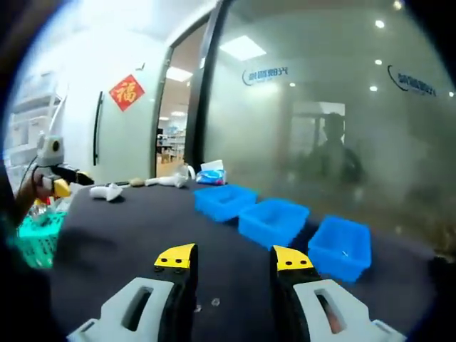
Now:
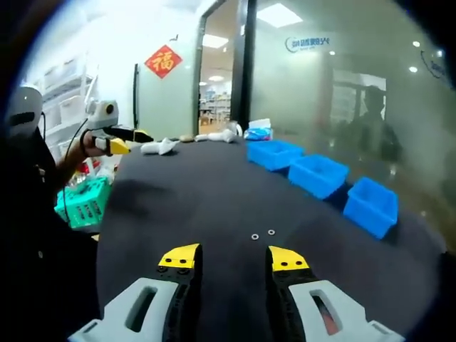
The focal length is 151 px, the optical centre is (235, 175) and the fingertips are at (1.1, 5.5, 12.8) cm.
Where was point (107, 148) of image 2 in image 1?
[52, 189]
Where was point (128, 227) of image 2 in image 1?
[76, 278]
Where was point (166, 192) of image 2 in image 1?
[109, 246]
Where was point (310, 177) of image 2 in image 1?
[262, 229]
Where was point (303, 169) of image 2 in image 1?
[255, 222]
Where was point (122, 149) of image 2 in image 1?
[65, 192]
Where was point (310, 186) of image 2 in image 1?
[263, 239]
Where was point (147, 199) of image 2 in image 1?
[90, 252]
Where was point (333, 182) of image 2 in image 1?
[290, 231]
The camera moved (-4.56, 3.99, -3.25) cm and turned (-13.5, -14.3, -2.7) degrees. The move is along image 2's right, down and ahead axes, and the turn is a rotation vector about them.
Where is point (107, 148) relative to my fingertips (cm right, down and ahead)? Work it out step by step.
Same point in image 1: (52, 189)
Lens distortion: too large to triangulate
Depth by eye ≈ 19.3 cm
Right of the camera ≈ -22.8 cm
Down from the camera ≈ -4.8 cm
From the fingertips = (right, down, depth) - fingertips = (-22.8, -4.8, 19.3) - (1.1, 5.5, 12.8) = (-23.9, -10.3, 6.5) cm
Is that point where the fingertips would close? no
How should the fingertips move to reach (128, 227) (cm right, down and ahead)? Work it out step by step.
Same point in image 1: (76, 278)
Lens distortion: too large to triangulate
Depth by eye ≈ 18.4 cm
Right of the camera ≈ -16.8 cm
Down from the camera ≈ 8.2 cm
From the fingertips = (right, down, depth) - fingertips = (-16.8, 8.2, 18.4) - (1.1, 5.5, 12.8) = (-17.9, 2.7, 5.6) cm
Is that point where the fingertips would close? no
